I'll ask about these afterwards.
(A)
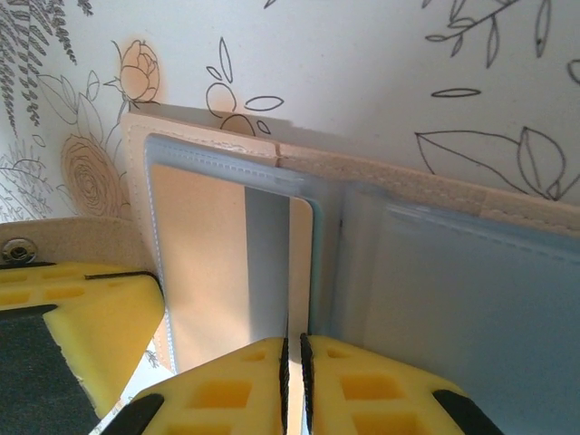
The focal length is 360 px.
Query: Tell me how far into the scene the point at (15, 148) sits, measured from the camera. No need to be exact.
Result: Approx. 163mm
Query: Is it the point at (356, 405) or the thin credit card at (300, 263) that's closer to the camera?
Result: The point at (356, 405)
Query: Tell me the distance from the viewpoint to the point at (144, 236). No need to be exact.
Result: Approx. 126mm
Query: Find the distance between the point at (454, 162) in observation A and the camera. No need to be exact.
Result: Approx. 66mm
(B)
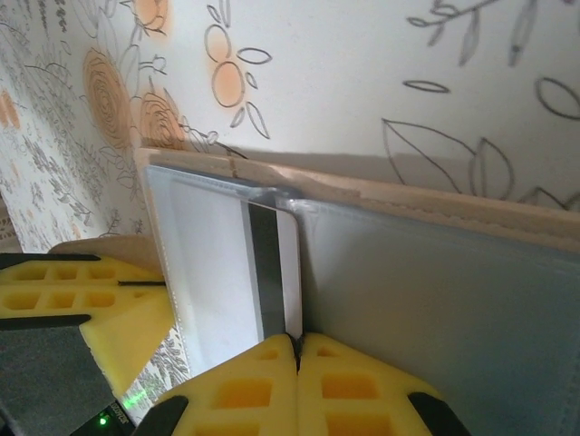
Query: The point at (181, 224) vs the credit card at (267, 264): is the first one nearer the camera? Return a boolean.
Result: False
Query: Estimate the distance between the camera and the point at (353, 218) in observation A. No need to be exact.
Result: Approx. 75mm
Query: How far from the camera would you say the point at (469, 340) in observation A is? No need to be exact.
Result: Approx. 68mm
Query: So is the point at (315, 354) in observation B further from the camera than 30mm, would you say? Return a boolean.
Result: True
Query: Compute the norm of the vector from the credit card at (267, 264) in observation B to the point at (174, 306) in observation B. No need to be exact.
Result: Approx. 70mm
